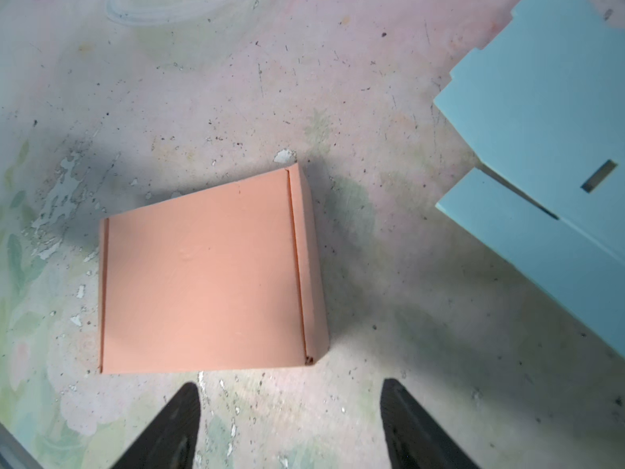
Fingertips to the orange box at (211, 298), what's the distance, in inches? Answer: approximately 3.2 in
